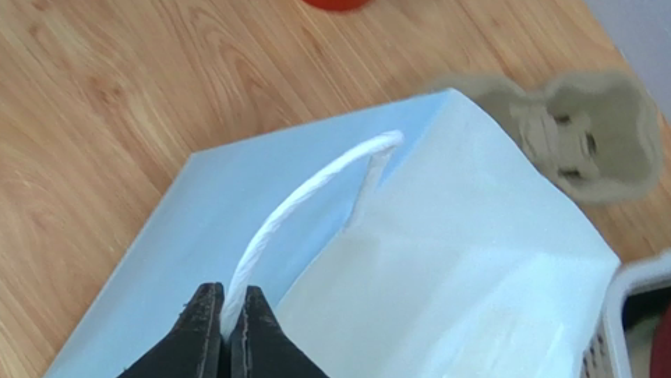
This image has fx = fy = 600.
In the real scene, the surface at (516, 127) and the surface at (115, 43) are separated by 321 mm, point to point.
The surface at (603, 195) has a depth from the camera of 508 mm.
Looking through the camera, the surface at (109, 119) is about 448 mm away.
The surface at (516, 127) has a depth from the camera of 502 mm.
The distance between the camera and the surface at (115, 43) comes out to 459 mm.
The depth of the surface at (621, 88) is 535 mm.
Relative to the camera, the surface at (292, 0) sits at a depth of 523 mm.
